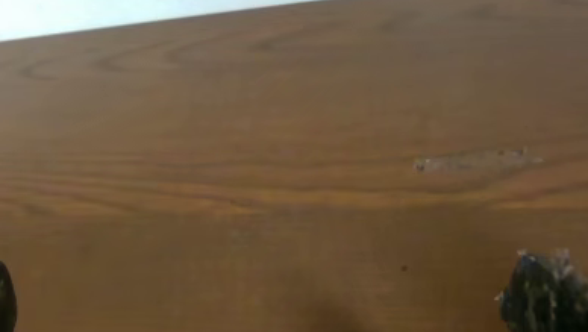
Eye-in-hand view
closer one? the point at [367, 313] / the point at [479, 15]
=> Between the point at [367, 313] and the point at [479, 15], the lens is nearest to the point at [367, 313].
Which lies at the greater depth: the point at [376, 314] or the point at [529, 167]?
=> Depth comparison of the point at [376, 314] and the point at [529, 167]: the farther is the point at [529, 167].
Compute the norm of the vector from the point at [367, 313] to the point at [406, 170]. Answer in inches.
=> The point at [367, 313] and the point at [406, 170] are 4.5 inches apart.
